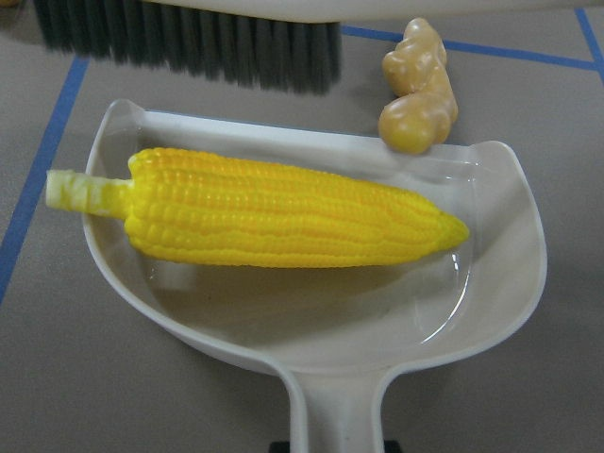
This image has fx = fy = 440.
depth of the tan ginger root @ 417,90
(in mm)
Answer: Looking through the camera, the tan ginger root @ 417,90 is about 288 mm away.
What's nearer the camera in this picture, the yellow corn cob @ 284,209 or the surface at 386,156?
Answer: Between the yellow corn cob @ 284,209 and the surface at 386,156, the lens is nearest to the yellow corn cob @ 284,209.
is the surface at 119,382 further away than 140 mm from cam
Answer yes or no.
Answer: Yes
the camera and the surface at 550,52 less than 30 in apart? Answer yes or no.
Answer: Yes
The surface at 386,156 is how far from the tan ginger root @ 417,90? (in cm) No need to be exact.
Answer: The vector from the tan ginger root @ 417,90 to the surface at 386,156 has a length of 5 cm.
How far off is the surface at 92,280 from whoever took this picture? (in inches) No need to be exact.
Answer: From the viewpoint of this photo, the surface at 92,280 is 9 in away.
